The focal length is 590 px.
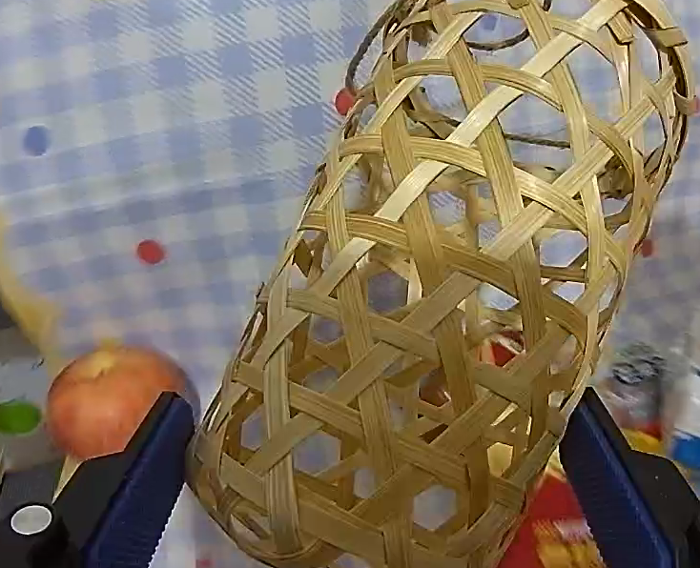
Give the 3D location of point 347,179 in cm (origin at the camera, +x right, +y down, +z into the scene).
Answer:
(0.0, -2.0, 11.0)

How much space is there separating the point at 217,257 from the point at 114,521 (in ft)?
0.782

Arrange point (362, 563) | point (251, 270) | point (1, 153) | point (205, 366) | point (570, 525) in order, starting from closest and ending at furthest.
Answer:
1. point (362, 563)
2. point (570, 525)
3. point (1, 153)
4. point (251, 270)
5. point (205, 366)

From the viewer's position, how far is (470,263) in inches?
3.70

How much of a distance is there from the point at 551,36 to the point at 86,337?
1.002 feet

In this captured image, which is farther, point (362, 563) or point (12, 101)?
point (12, 101)

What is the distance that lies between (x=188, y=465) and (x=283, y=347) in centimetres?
3.4

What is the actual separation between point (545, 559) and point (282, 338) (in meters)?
0.186

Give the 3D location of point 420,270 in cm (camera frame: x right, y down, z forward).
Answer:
(1.1, -0.2, 9.6)

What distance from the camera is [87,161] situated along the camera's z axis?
10.53 inches

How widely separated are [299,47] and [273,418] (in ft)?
0.707

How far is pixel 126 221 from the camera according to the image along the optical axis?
0.287 metres

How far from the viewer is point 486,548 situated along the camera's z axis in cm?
9.5

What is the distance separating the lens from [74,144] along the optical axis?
0.862ft

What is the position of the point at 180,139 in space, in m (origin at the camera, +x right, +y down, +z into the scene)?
(-0.083, -0.069, 0.272)

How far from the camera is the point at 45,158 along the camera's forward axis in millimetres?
262

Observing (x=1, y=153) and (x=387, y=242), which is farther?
(x=1, y=153)

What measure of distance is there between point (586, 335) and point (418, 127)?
0.167 ft

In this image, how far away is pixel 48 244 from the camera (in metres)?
0.283

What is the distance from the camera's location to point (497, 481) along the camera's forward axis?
0.093 m

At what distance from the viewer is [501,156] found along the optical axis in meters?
0.098

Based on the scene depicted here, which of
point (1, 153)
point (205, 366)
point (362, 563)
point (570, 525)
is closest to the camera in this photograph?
point (362, 563)

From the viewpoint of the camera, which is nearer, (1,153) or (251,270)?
(1,153)
